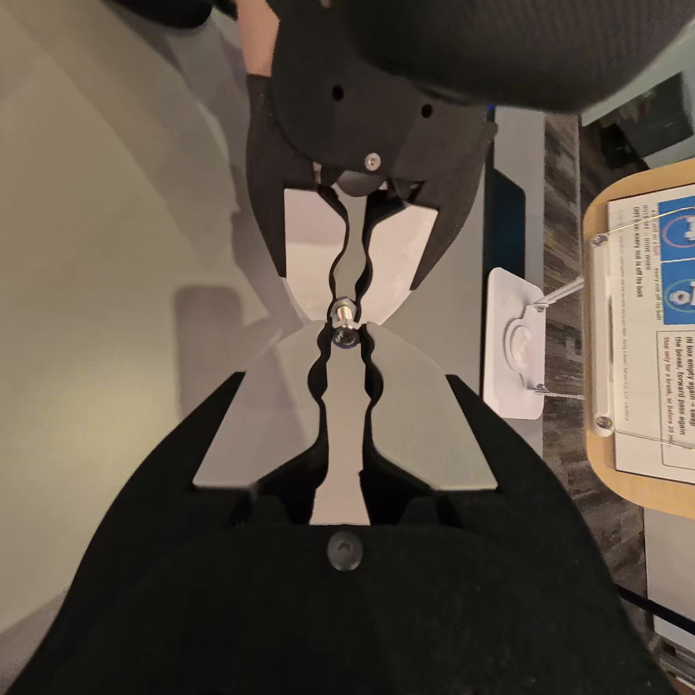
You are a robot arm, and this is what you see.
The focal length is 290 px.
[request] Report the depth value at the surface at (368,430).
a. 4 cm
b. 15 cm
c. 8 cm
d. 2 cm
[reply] c. 8 cm
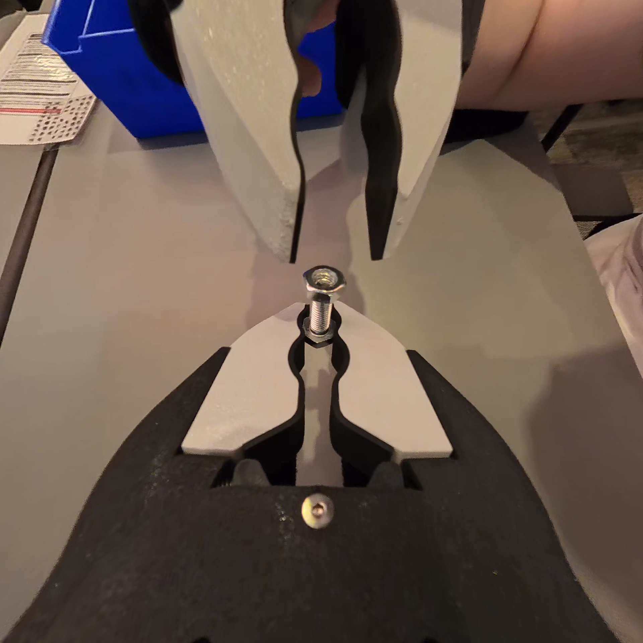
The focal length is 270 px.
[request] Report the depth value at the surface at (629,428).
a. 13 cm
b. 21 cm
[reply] b. 21 cm
